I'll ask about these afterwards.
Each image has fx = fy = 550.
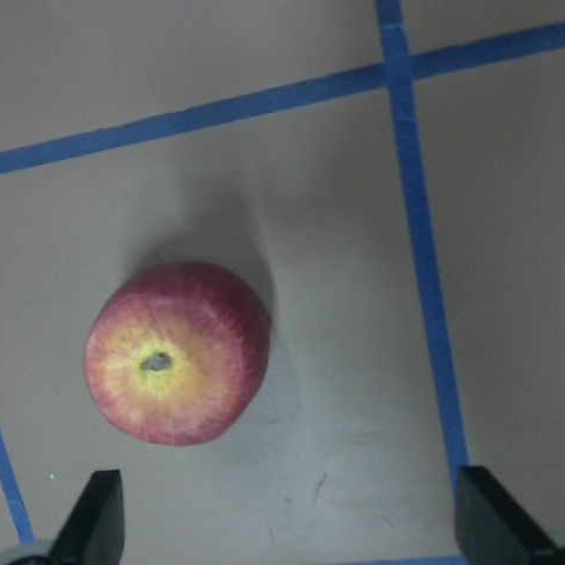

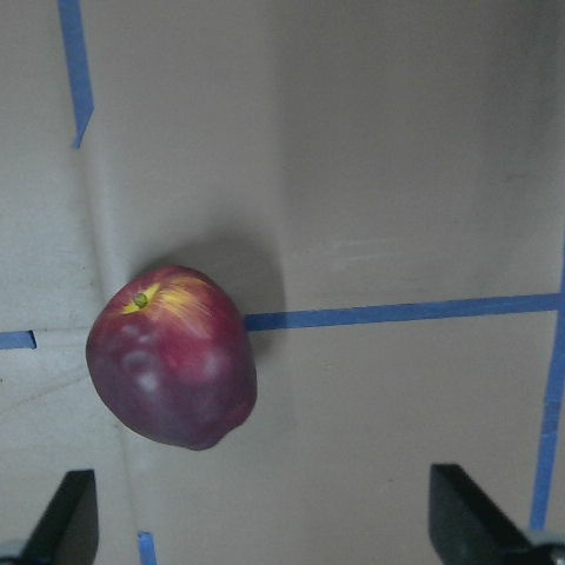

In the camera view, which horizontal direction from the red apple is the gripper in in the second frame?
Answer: Right.
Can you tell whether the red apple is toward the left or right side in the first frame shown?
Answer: Left.
